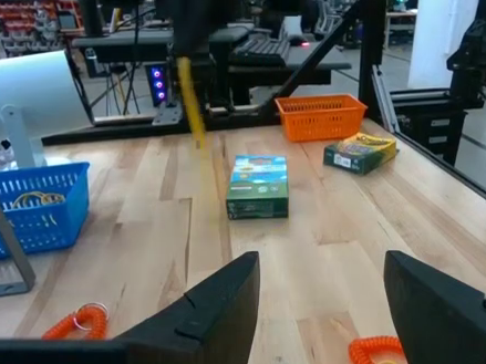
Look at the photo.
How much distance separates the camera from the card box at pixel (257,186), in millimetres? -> 437mm
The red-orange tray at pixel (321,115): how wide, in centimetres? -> 15.2cm
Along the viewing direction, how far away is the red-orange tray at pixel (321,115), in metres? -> 0.637m
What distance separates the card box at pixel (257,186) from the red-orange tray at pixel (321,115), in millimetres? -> 258mm
